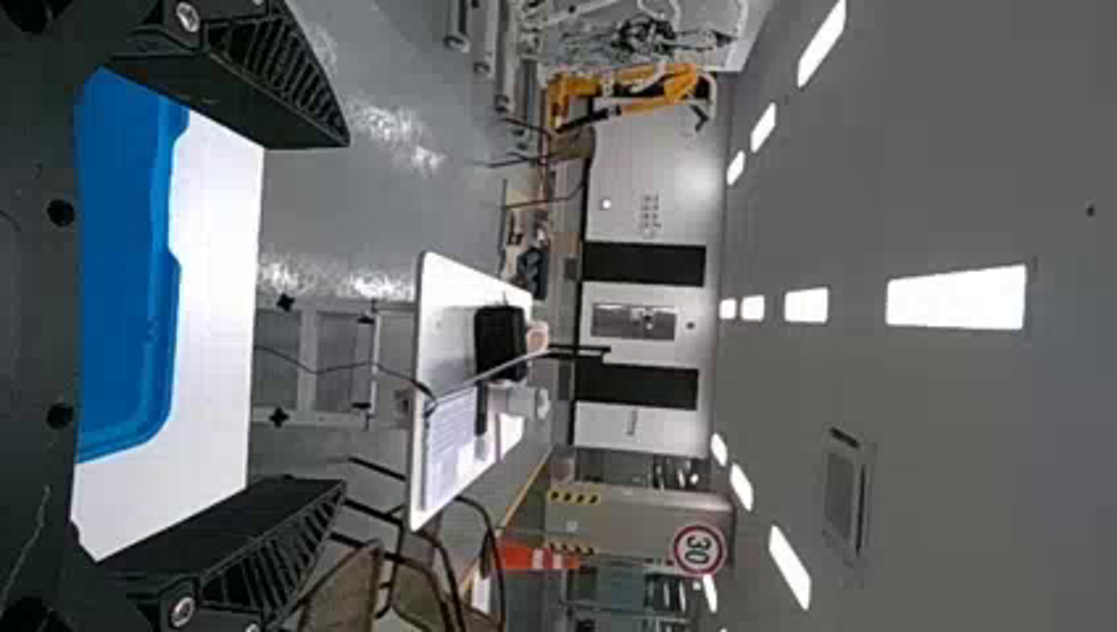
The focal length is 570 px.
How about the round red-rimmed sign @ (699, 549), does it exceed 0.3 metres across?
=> Yep
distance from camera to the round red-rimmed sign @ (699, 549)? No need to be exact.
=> It's 471 centimetres away.
